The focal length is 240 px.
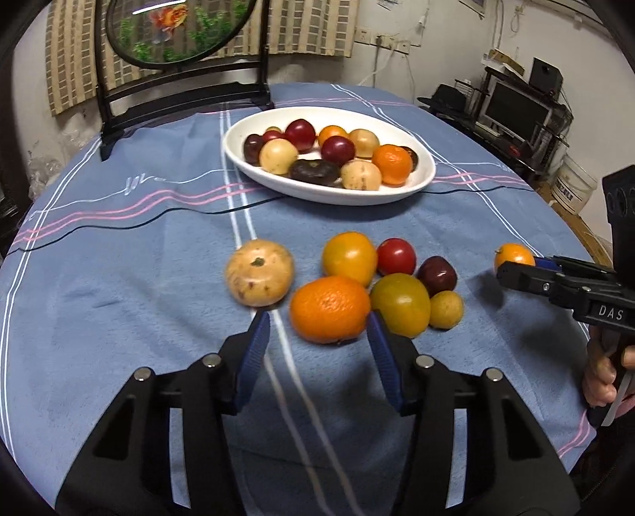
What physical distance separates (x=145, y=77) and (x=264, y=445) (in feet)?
3.776

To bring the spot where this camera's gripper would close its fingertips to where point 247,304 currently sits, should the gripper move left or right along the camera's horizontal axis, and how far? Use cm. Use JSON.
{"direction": "left", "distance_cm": 4.2}

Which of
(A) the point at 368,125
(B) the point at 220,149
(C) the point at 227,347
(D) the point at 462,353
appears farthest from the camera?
(A) the point at 368,125

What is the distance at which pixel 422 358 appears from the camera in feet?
0.248

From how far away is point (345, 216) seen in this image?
220 mm

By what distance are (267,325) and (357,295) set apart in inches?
1.88

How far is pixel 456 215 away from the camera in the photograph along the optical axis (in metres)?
0.237

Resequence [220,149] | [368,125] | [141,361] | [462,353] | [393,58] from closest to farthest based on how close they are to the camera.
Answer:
[141,361] → [462,353] → [220,149] → [368,125] → [393,58]

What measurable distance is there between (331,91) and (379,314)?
606 millimetres

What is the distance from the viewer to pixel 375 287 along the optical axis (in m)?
0.144

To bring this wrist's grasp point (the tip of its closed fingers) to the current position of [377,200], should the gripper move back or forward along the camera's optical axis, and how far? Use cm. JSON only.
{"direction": "forward", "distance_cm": 7.0}

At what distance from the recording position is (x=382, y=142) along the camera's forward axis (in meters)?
0.325

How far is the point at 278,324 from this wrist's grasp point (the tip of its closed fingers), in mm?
30

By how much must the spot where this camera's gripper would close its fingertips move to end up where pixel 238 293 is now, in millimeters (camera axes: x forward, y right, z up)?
(6, -46, 10)

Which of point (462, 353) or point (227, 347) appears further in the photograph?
point (462, 353)

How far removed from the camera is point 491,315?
6.15 inches

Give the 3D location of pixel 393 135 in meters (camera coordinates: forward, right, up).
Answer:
(0.322, 0.114, 0.172)

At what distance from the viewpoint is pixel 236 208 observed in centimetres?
21.5

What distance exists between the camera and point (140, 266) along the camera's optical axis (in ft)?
0.515

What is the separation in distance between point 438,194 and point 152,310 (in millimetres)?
305

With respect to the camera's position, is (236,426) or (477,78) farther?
(477,78)

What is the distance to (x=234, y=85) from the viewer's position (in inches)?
15.43

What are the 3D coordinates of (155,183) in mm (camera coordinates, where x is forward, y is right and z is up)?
(220, -179, 75)

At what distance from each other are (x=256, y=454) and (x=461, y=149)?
0.518m

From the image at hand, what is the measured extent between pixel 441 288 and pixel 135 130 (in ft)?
1.906

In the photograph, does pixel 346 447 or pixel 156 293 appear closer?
pixel 346 447

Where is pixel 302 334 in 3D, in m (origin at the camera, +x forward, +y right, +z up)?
(0.124, -0.008, -0.043)
